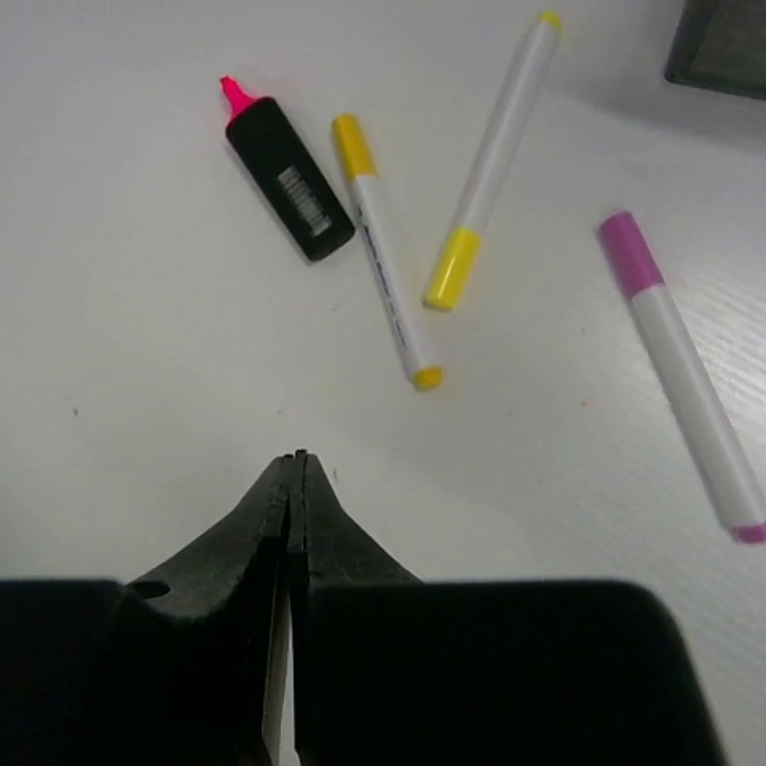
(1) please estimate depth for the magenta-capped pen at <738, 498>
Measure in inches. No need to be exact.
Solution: Its depth is about 8 in.
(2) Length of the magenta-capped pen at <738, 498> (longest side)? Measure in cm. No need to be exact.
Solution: Looks like 12 cm.
